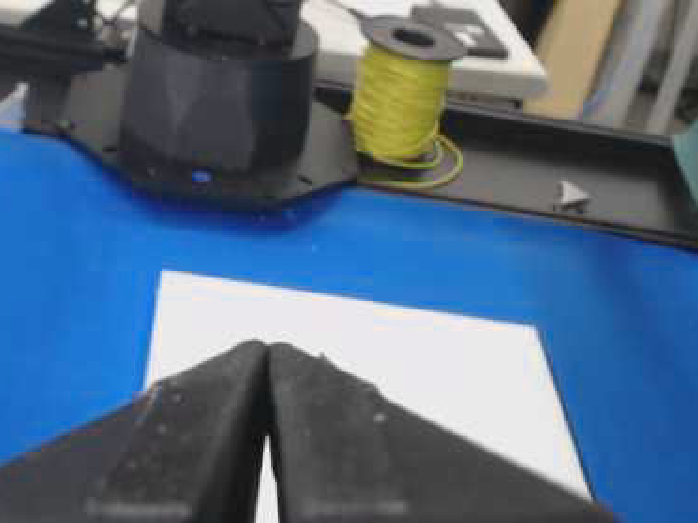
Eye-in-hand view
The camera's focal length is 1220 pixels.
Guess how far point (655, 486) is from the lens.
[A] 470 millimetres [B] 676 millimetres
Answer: A
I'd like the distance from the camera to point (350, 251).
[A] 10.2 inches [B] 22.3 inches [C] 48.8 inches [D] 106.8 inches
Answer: B
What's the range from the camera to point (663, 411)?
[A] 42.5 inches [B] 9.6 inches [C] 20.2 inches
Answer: C
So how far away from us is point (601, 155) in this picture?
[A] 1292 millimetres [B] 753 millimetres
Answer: B
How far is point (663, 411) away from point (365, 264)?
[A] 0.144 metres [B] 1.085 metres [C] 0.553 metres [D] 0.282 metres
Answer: A
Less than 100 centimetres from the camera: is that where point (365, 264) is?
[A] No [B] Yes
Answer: B
